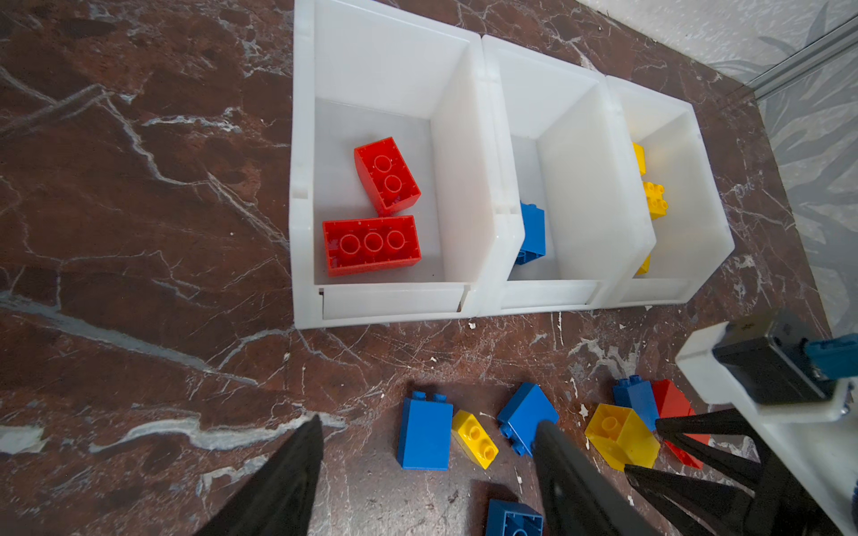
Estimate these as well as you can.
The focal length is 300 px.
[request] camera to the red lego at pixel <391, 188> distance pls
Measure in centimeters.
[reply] The red lego at pixel <391, 188> sits about 23.0 cm away.
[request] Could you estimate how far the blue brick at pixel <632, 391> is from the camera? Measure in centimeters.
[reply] It's about 27.1 cm away.
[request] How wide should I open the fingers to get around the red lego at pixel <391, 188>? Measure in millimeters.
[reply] About 36 mm.
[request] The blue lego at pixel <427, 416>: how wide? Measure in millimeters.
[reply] 34 mm wide.
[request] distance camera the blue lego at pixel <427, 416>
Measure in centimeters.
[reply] It's 20.0 cm away.
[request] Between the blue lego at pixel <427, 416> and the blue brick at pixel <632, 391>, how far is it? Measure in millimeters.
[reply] Roughly 199 mm.
